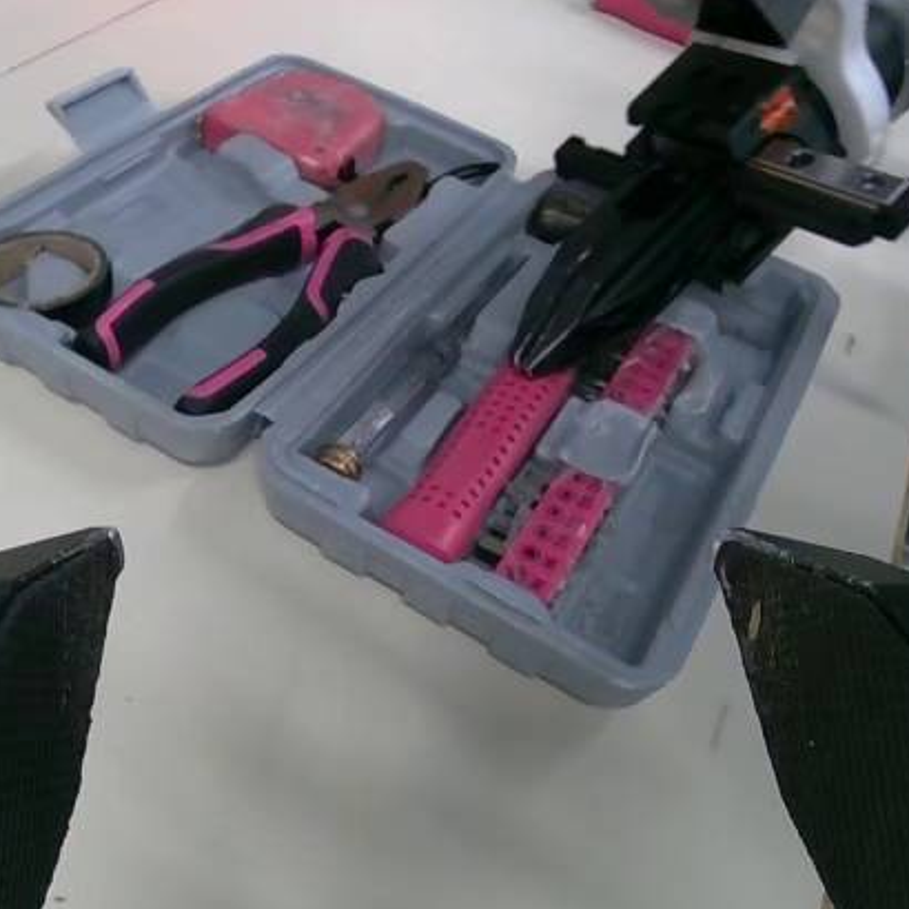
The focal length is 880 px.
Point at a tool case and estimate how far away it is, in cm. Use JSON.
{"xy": [143, 191], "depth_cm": 31.6}
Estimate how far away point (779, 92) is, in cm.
23.4
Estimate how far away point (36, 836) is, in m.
0.075
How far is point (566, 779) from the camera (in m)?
0.205
